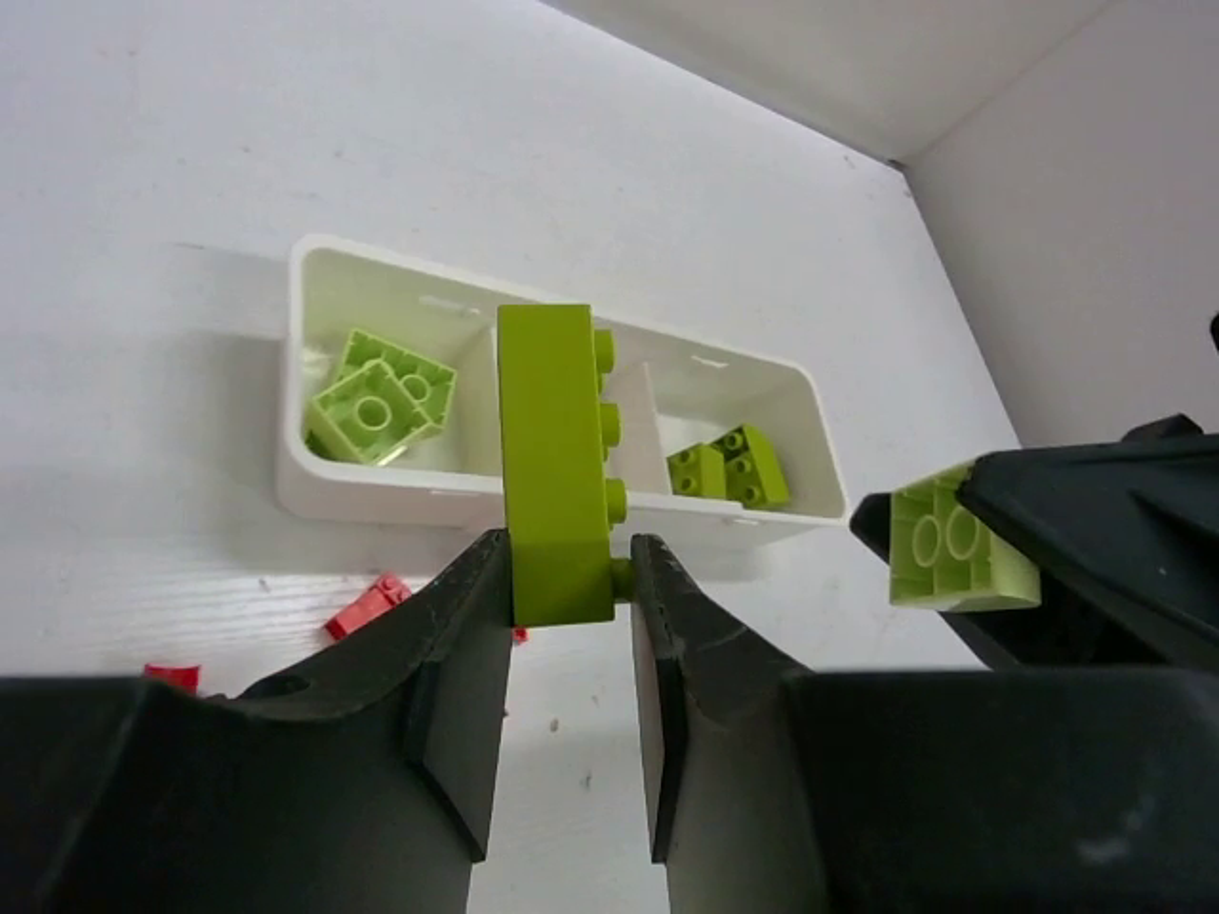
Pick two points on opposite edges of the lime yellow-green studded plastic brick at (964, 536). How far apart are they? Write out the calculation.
Actual size ≈ 3.3 cm
Edges: (964, 465), (964, 610)
Size in pixels = 610 - 465 = 145 px
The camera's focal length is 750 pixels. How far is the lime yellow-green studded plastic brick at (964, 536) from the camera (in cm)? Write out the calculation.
Depth = focal length * actual size / size in pixels = 750 * 3.3 / 145 = 17.1 cm
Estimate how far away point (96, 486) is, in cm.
25.4
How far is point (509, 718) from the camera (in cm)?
30.7
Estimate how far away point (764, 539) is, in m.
0.405
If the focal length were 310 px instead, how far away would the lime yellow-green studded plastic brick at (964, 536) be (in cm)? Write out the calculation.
Depth = focal length * actual size / size in pixels = 310 * 3.3 / 145 = 7.1 cm
